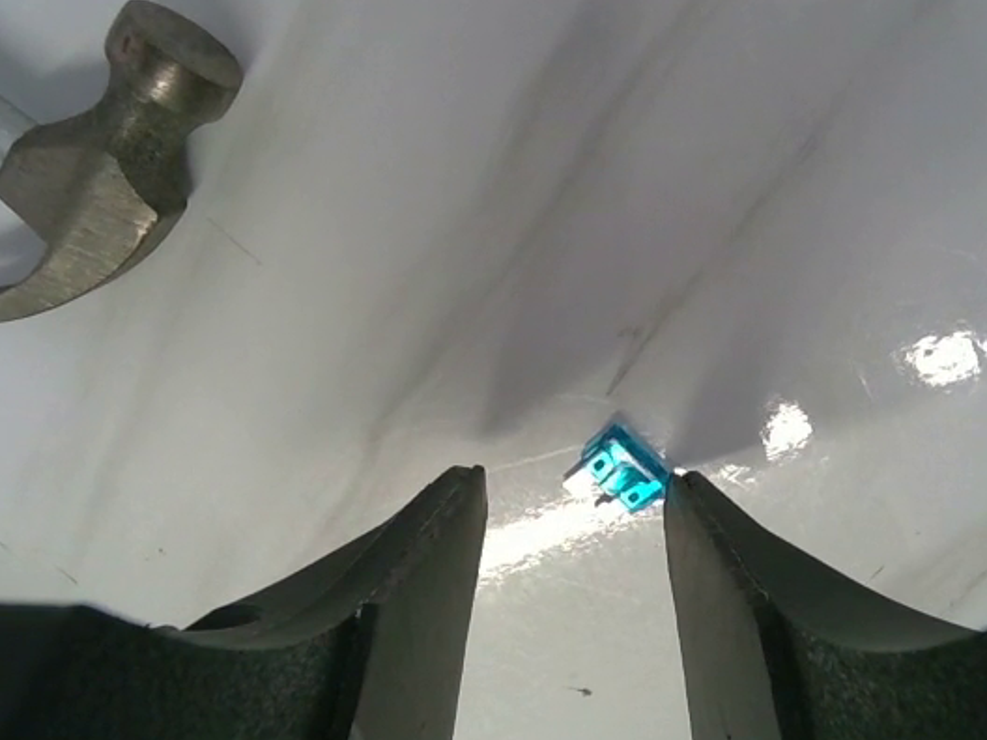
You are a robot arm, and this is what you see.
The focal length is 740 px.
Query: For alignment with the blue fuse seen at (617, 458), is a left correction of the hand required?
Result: no
